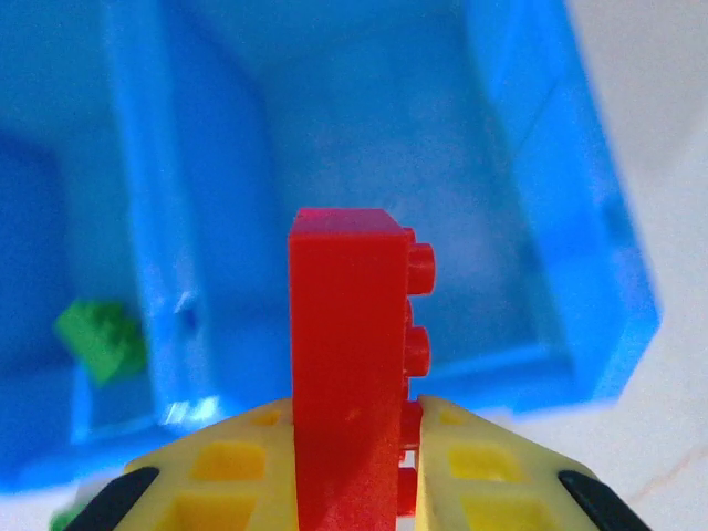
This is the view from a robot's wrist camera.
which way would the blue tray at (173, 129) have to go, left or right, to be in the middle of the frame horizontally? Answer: right
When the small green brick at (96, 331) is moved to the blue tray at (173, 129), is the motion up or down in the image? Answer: up
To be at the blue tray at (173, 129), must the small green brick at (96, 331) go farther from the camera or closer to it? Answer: closer
